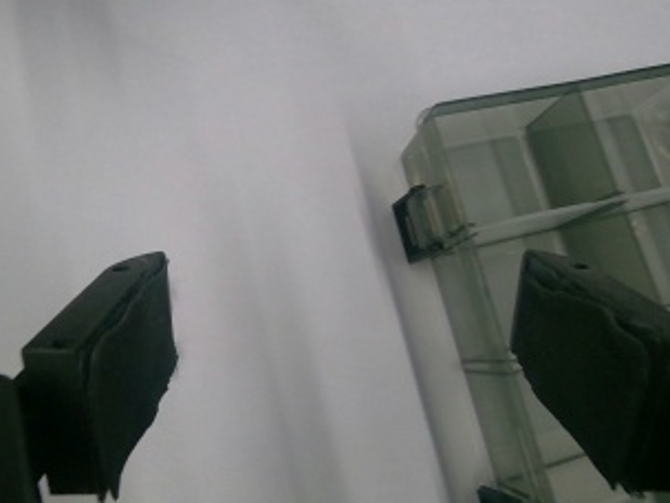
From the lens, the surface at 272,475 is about 18.3 cm away.
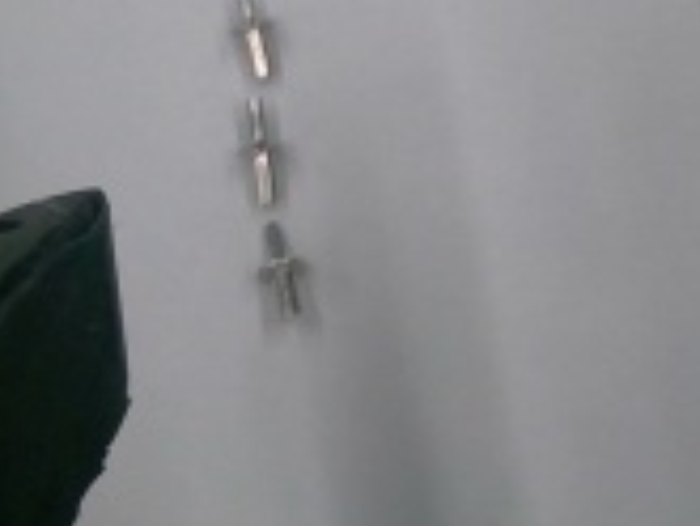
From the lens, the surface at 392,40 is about 17.6 cm away.
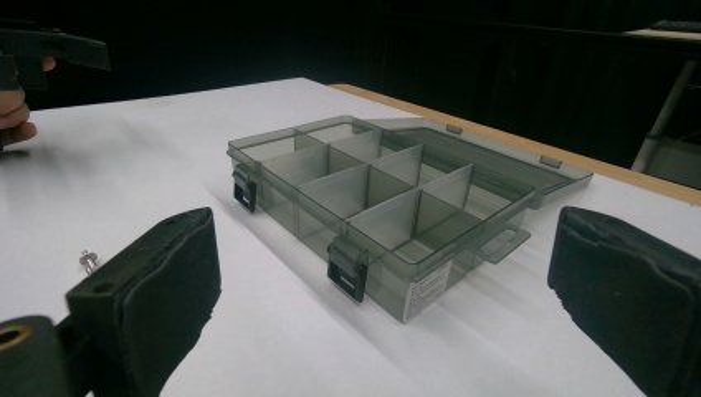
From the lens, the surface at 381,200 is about 26.8 cm away.
